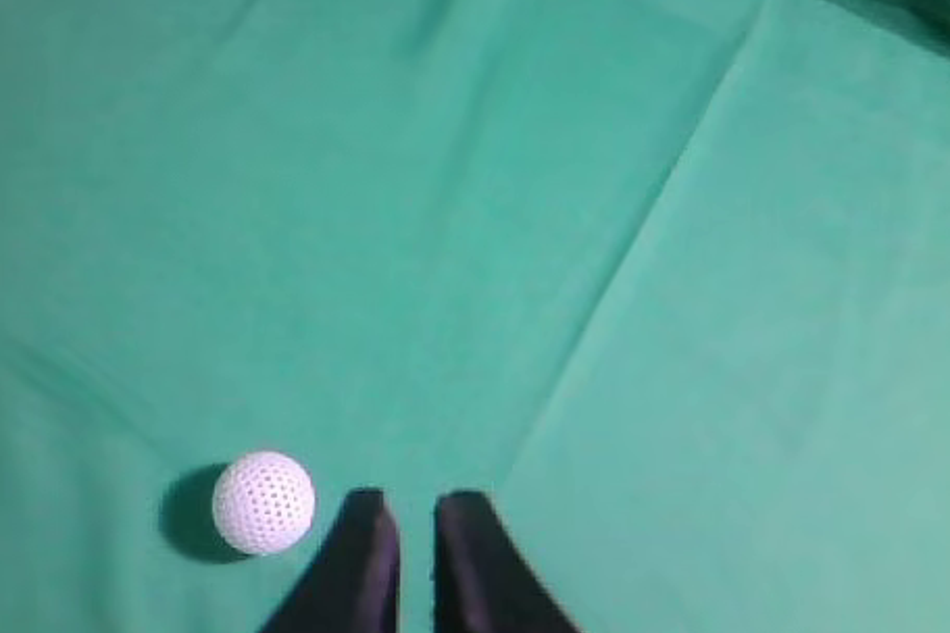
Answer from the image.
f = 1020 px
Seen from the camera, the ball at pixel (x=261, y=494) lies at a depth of 39.9 centimeters.
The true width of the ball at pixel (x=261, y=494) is 3.9 centimeters.
